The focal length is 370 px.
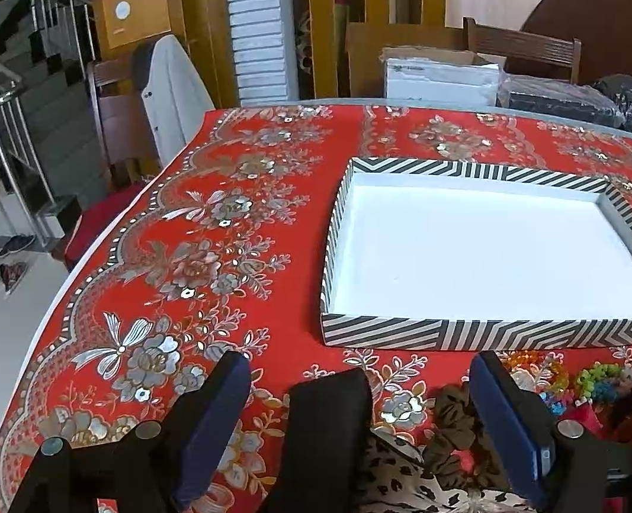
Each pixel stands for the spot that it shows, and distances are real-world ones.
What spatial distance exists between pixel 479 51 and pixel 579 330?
37.57 inches

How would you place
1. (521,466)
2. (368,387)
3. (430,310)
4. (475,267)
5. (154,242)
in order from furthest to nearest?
(154,242) → (475,267) → (430,310) → (368,387) → (521,466)

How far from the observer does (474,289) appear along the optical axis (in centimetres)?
28.0

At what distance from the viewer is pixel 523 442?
6.2 cm

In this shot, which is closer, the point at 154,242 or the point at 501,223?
the point at 501,223

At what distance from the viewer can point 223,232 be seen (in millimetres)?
379

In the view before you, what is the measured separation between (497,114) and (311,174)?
0.40m

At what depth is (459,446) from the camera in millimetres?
168

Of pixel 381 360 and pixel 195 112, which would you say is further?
pixel 195 112

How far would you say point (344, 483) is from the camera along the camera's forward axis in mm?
149

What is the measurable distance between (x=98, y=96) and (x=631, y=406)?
153.9 centimetres

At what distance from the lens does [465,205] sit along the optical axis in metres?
0.37

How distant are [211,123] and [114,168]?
0.85m

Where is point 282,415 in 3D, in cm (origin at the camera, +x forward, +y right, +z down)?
(21.9, -2.4, 10.2)

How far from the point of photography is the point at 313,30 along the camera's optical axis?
101.4 centimetres

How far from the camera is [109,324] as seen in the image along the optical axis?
0.956 feet

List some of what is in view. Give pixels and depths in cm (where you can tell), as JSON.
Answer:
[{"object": "black band", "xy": [320, 461]}, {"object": "shallow striped box", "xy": [503, 332], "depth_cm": 21.5}, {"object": "leopard-print scrunchie", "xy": [397, 478], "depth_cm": 16.0}, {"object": "brown scrunchie", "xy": [456, 431], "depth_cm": 17.5}]

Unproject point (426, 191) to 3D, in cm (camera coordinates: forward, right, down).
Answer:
(39.5, 12.4, -7.4)
